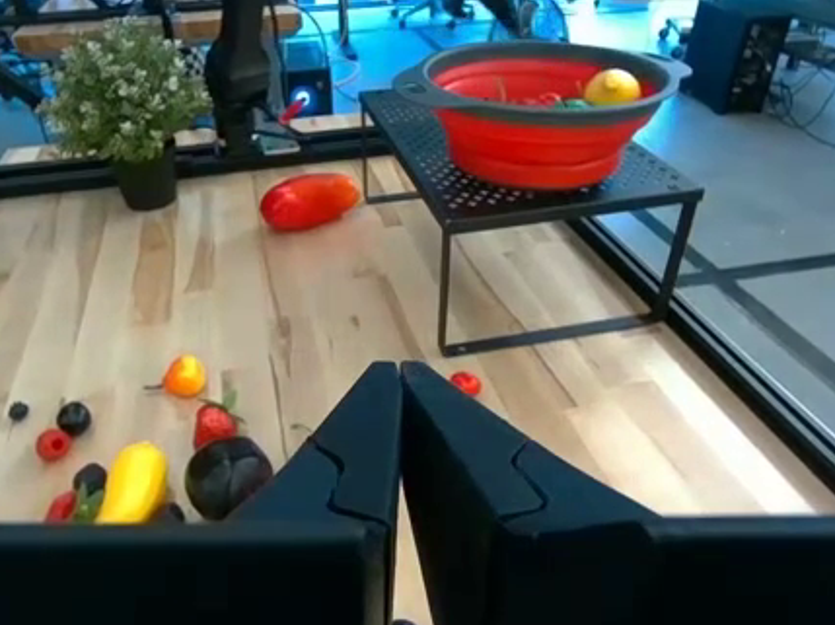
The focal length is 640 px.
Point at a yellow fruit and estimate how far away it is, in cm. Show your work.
Position in the image: (606, 88)
Edges: (586, 89), (638, 84)
Size in the image = √((638 − 586)² + (89 − 84)²) = 52 px
Physical size ≈ 3.9 cm
Distance = focal length × physical size ÷ size in the image = 640 × 3.9 ÷ 52 = 48.0 cm
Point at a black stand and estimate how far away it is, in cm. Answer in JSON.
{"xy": [471, 205], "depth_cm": 49.0}
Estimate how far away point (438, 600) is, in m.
0.080
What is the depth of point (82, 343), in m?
0.583
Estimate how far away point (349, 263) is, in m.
0.679
